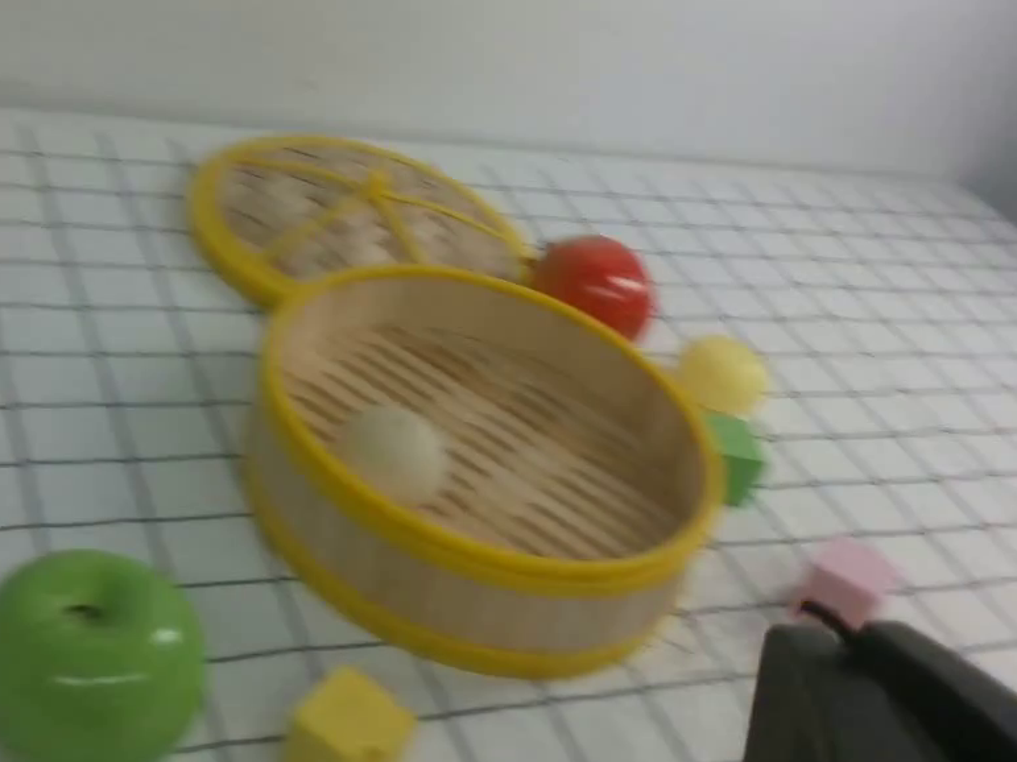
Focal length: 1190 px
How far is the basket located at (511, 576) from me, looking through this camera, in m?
Roughly 0.468 m from the viewpoint.
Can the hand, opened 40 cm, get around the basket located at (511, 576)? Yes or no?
Yes.
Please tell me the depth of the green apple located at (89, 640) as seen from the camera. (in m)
It's about 0.381 m away.
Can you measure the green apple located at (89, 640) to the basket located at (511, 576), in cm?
About 16.9 cm apart.
